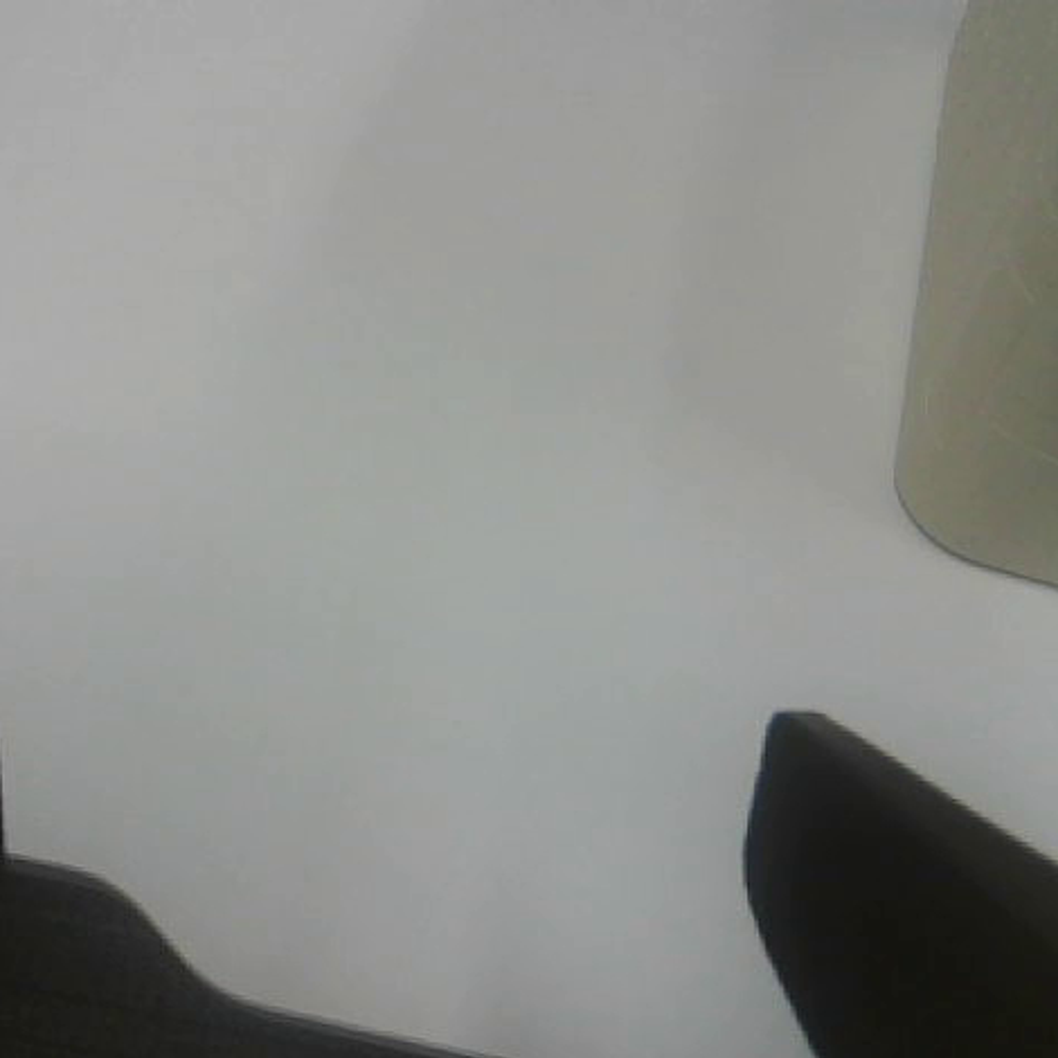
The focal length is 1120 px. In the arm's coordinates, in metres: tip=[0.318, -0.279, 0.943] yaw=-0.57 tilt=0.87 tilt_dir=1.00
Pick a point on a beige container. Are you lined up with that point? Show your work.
Beige container: pixel (1009, 296)
Going straight down, the gripper lands at: (356, 1004)
Gap right in the image ≈ 0.190 m
Gap up in the image ≈ 0.181 m
Image right, in the arm's axes = (cos(yaw), sin(yaw)) = (cos(-0.57), sin(-0.57)) = (0.842, -0.540)
Image up, in the arm's axes = (-sin(yaw), cos(yaw)) = (0.540, 0.842)
Move = gap right × image right + gap up × image up = 0.190 × (0.842, -0.540) + 0.181 × (0.540, 0.842) = (0.258, 0.050) m
New position = tip + move = (0.318, -0.279) + (0.258, 0.050) = (0.576, -0.229) m
Distance to move = √(0.258² + 0.050²) = 0.263 m
Lined up (within 0.02 m)? 0.263 ≥ 0.02, so no
